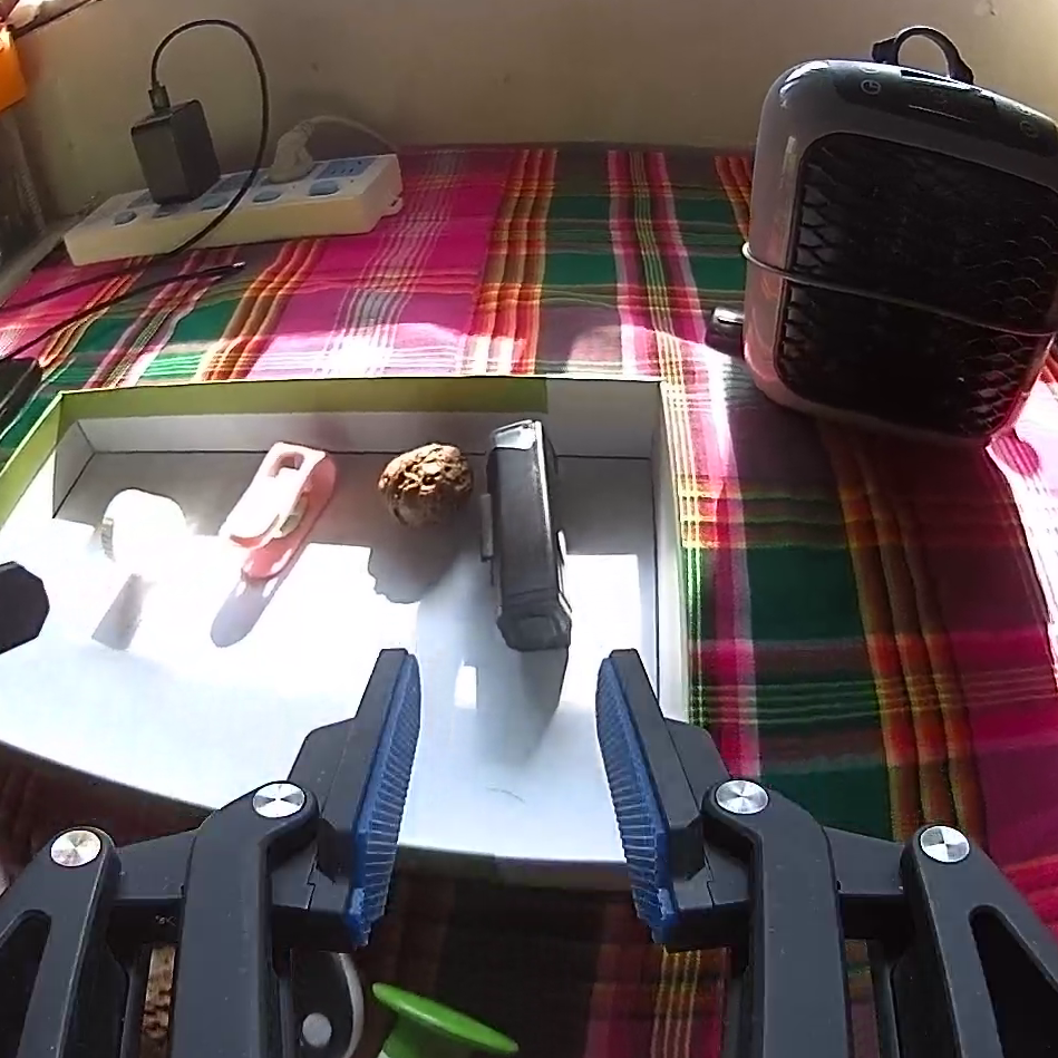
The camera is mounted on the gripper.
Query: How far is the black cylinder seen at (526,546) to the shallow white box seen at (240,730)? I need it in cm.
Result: roughly 9.8 cm
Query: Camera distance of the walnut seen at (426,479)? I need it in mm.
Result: Maybe 206 mm.
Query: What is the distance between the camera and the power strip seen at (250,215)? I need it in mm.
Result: 383 mm.
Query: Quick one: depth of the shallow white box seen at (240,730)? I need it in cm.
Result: It's 17.8 cm away.
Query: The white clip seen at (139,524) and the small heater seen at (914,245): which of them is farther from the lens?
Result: The white clip is farther.
